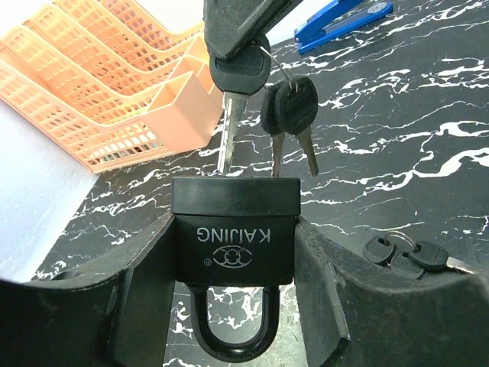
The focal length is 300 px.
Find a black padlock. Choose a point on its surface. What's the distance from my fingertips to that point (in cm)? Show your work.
Where the fingertips would meet: pixel (235, 223), depth ≈ 14.9 cm
Black padlock: pixel (237, 222), depth ≈ 12.2 cm
Forward = object depth - fingertip depth = 12.2 - 14.9 = -2.7 cm
Right of the fingertips ≈ 0.1 cm
Down from the fingertips ≈ -0.4 cm
Distance = sqrt(forward^2 + right^2 + down^2) = sqrt((-2.7)^2 + 0.1^2 + (-0.4)^2) = 2.7 cm
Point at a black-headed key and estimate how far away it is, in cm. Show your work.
Position in the image: (379, 251)
Edge pixels: (366, 244), (392, 257)
Span in the image = sqrt((392 - 366)^2 + (257 - 244)^2) = 29 px
Real span ≈ 2.1 cm
Distance from the camera = focal length * real span / span in the image = 300 * 2.1 / 29 = 21.7 cm
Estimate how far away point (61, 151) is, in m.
0.595
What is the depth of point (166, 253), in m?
0.116
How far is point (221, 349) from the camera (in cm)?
13.4
